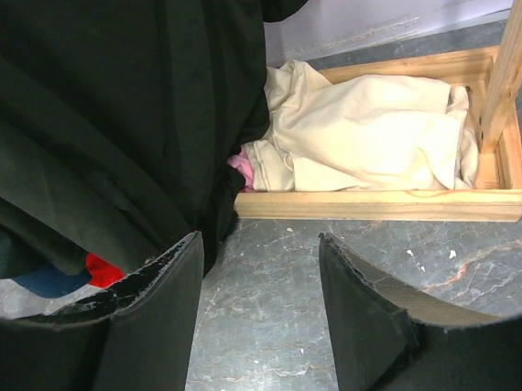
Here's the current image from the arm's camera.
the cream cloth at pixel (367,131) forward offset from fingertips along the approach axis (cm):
27
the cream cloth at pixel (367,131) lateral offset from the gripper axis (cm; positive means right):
13
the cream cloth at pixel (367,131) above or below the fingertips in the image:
above
